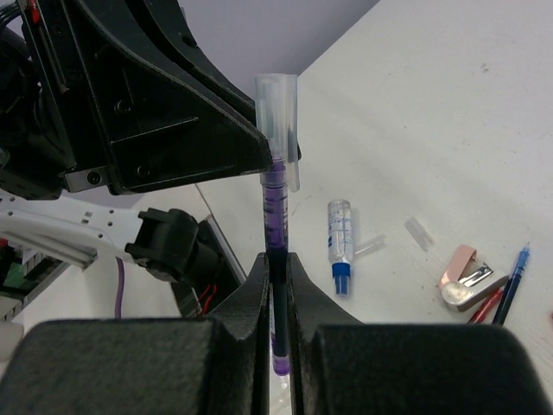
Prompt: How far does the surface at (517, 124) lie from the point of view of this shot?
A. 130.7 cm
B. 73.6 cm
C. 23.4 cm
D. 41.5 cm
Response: D

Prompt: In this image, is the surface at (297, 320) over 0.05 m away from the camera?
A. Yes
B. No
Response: A

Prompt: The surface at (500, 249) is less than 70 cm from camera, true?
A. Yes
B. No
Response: A

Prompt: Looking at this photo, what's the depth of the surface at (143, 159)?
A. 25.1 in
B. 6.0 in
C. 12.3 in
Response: B

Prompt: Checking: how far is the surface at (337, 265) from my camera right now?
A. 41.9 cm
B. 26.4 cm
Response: A

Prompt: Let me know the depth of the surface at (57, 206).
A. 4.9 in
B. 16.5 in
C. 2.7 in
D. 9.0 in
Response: B

